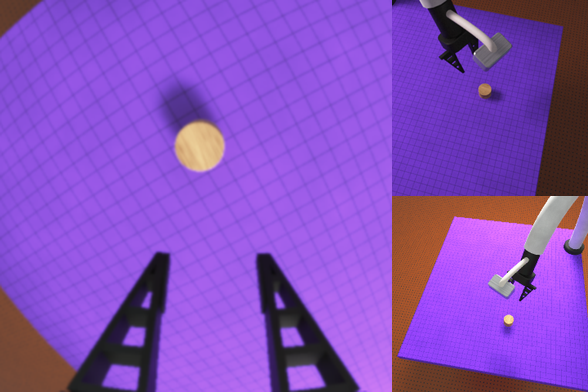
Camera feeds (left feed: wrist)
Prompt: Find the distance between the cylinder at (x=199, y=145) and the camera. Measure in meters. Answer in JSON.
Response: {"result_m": 0.225}

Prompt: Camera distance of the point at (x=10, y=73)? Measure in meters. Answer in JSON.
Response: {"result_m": 0.244}

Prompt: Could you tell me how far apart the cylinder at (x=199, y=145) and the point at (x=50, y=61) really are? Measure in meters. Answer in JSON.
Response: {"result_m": 0.153}

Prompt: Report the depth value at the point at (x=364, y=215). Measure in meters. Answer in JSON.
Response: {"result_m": 0.259}

